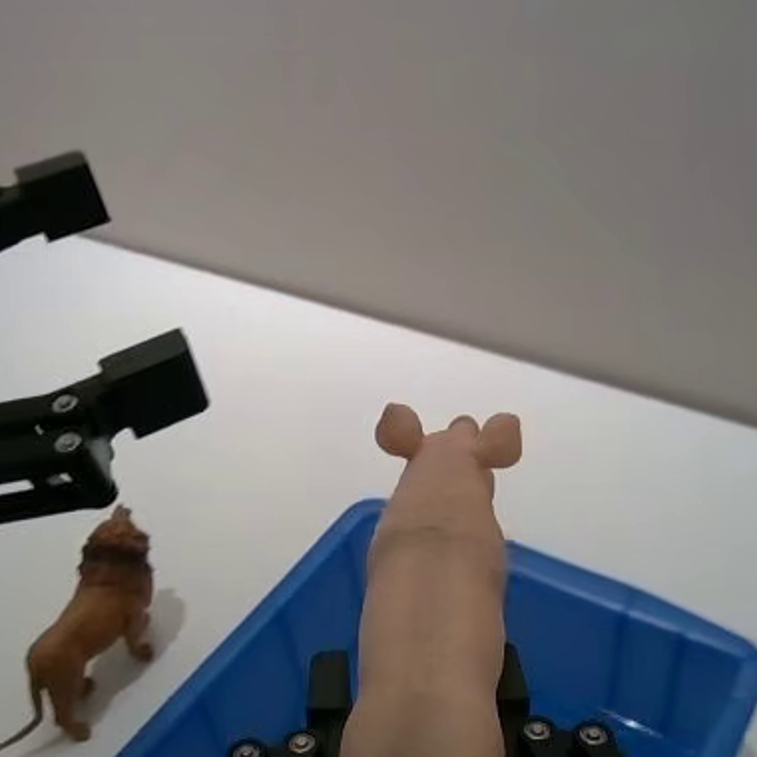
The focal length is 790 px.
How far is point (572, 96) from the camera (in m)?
0.433
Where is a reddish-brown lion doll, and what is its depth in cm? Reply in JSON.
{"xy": [94, 616], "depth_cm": 35.2}
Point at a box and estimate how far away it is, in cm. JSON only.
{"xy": [636, 656], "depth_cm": 30.4}
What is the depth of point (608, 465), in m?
0.460
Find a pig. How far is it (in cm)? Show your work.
Position in the image: (435, 594)
Opposite edges: (362, 618), (505, 625)
Apparent span = √((505 − 362)² + (625 − 618)²) = 143 px
True span ≈ 2.9 cm
Distance = focal length × true span ÷ apparent span = 790 × 2.9 ÷ 143 = 16.0 cm
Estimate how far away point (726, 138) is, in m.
0.399
